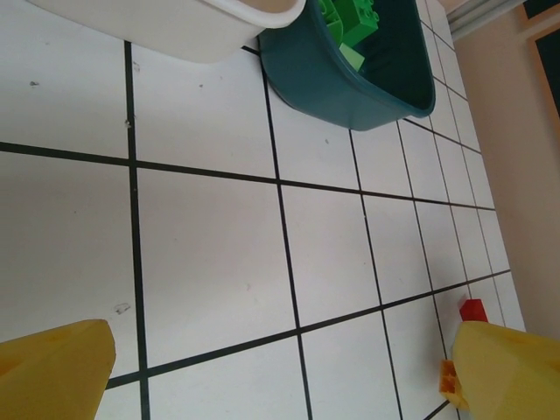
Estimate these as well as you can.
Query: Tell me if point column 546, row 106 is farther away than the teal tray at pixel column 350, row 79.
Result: Yep
